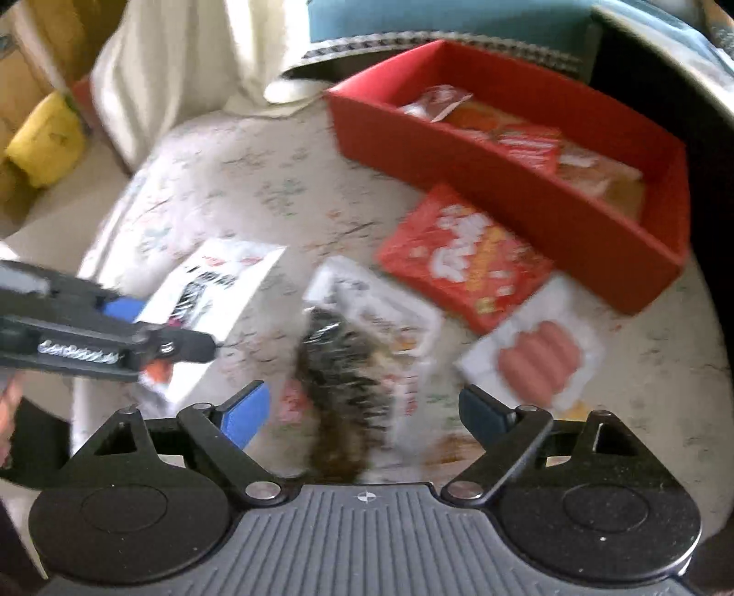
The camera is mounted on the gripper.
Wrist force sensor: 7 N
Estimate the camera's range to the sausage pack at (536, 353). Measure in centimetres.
Close to 17.6 centimeters.
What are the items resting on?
They are on a pale surface with a faded floral pattern.
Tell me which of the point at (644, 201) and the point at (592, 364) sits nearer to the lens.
The point at (592, 364) is closer.
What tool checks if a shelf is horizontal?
A spirit level
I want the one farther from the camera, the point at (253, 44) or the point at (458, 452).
The point at (253, 44).
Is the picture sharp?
No, it looks rather soft and blurry, especially on the packets.
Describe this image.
A gripper faces a pale floral-patterned surface holding several packets and an open red box, while another dark gripper at the left holds a mostly white packet.
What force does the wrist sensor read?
The wrist force sensor reads 7 N.
